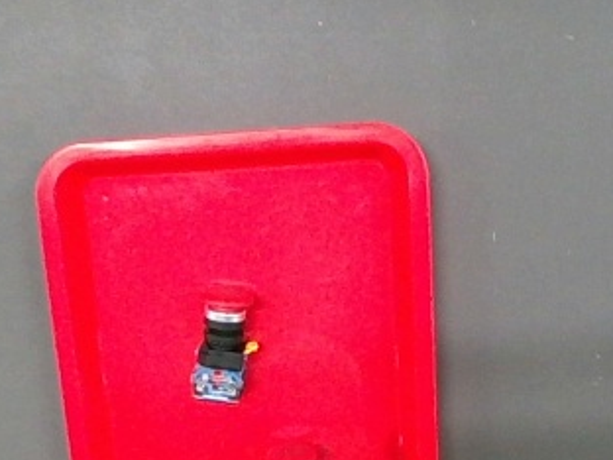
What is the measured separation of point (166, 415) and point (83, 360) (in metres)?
0.073

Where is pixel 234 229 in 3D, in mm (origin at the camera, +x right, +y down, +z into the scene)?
(-51, 0, 546)

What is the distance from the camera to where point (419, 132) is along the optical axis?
1.755ft

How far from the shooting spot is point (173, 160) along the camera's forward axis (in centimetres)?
53.5

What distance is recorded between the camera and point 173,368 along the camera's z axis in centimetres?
55.7

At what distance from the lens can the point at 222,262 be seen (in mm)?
548

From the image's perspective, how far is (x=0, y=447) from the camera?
1.863 ft

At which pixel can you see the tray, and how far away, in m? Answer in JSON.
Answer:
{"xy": [128, 343], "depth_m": 0.556}

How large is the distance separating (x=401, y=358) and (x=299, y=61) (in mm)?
220

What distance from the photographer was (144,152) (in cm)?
53.0

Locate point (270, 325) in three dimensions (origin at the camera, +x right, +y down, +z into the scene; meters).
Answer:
(-0.026, 0.070, 0.551)

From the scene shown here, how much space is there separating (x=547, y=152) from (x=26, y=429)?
43.2cm

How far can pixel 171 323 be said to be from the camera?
1.816 ft

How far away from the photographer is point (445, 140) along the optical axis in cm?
53.5

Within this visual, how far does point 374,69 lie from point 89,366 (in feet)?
0.958
